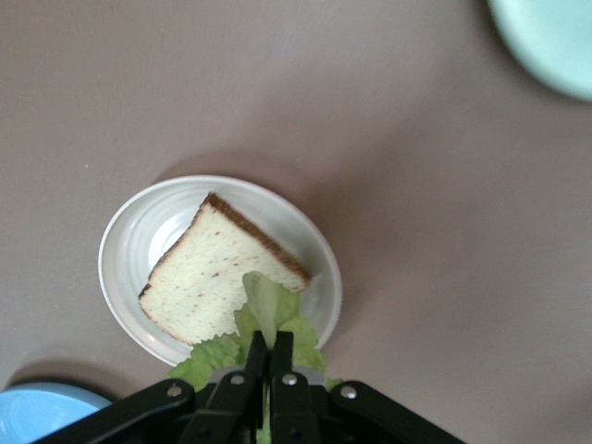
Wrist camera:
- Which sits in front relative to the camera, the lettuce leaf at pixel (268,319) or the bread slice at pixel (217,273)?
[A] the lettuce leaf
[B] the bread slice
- A
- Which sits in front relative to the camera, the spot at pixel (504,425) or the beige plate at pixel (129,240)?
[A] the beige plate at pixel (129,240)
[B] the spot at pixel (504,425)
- A
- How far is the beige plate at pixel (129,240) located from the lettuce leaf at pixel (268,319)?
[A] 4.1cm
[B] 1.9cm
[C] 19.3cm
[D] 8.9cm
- C
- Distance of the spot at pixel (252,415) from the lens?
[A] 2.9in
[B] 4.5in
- B
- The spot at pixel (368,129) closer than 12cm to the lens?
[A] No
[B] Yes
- A
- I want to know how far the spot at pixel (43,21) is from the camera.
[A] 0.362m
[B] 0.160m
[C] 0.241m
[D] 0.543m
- C
